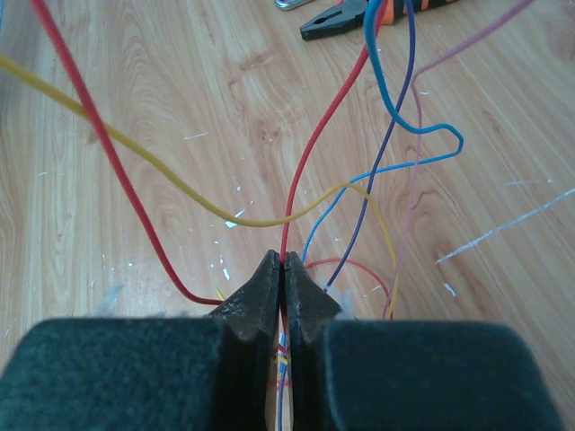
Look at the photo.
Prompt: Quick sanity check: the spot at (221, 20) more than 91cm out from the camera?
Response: No.

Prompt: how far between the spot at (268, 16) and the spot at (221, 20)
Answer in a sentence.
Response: The distance of the spot at (268, 16) from the spot at (221, 20) is about 5.2cm.

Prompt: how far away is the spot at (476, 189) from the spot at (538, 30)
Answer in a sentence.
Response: The distance separating the spot at (538, 30) and the spot at (476, 189) is roughly 17.2cm.

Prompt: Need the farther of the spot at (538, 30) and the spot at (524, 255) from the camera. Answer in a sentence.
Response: From the camera's viewpoint, the farther of the spot at (538, 30) and the spot at (524, 255) is the spot at (538, 30).

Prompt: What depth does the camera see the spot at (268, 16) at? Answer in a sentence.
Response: The distance between the lens and the spot at (268, 16) is 36.4cm.

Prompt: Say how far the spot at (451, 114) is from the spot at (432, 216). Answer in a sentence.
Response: From the spot at (451, 114) to the spot at (432, 216) it is 9.3cm.

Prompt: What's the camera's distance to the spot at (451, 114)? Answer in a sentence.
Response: Measured from the camera, the spot at (451, 114) is 28.1cm away.

